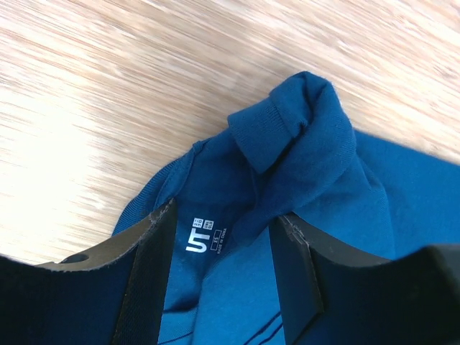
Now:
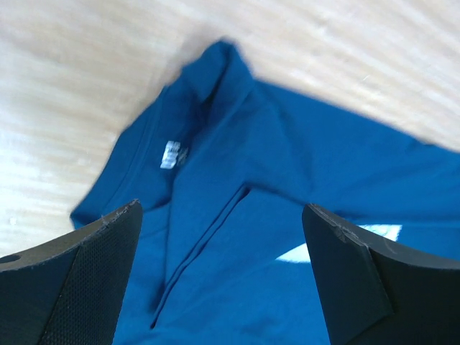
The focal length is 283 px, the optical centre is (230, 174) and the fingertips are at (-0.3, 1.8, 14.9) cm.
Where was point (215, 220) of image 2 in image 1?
[262, 331]
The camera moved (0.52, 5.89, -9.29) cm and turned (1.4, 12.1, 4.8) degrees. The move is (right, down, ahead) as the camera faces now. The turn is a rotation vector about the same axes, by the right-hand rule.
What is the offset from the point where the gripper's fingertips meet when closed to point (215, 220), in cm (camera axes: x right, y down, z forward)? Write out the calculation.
In image 1: (262, 331)
Lens distortion: small
Corrected for the turn = (262, 331) rotated by (-1.4, -12.1, -4.8) degrees = (216, 338)
Disparity in y = 338 - 220 = 118 px
Pixels from centre = 338 - 174 = 164 px
Depth = (focal length · move down - pixels from centre · move ahead) / disparity = (283 · 5.89 - 164 · (-9.29)) / 118 = (1666.87 - (-1523.56)) / 118 = 3190.43 / 118 = 27.0 cm
Right of the camera = (x - centre x) · depth / focal length = (215 - 230) · 27.0 / 283 = -1.4 cm
Down from the camera = (y - centre y) · depth / focal length = (220 - 174) · 27.0 / 283 = 4.4 cm
From the fingertips = (right, down, depth) - fingertips = (-1.4, 4.4, 27.0) - (-0.3, 1.8, 14.9) = (-1.1, 2.6, 12.1) cm
Would closing now pinch that exact spot? no
